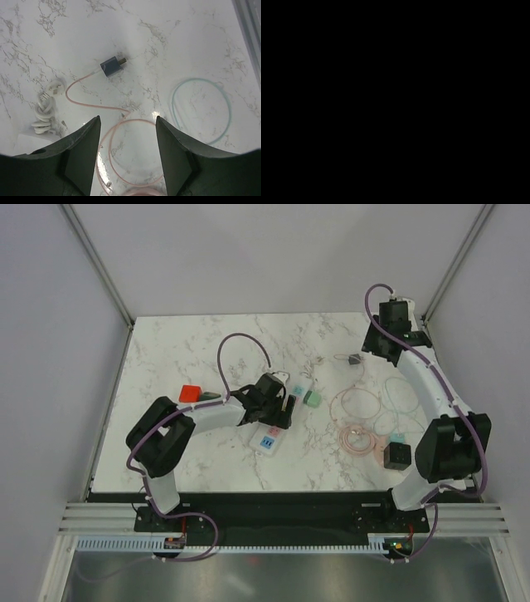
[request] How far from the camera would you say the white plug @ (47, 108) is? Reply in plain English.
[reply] The white plug @ (47, 108) sits about 33.9 centimeters away.
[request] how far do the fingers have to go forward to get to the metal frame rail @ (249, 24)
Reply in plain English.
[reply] Close to 24.1 centimeters.
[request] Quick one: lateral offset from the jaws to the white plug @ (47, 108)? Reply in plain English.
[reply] About 17.4 centimeters left.
